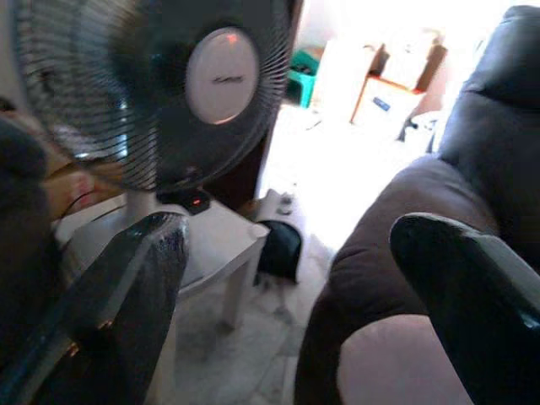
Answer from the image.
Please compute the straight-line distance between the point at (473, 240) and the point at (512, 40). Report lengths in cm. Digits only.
96.4
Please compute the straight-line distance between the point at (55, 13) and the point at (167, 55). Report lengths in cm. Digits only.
11.2
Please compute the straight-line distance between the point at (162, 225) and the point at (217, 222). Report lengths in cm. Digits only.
75.7
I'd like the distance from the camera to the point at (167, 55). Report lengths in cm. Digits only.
39.7
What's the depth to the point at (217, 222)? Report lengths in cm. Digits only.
83.5
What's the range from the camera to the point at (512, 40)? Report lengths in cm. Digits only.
78.7
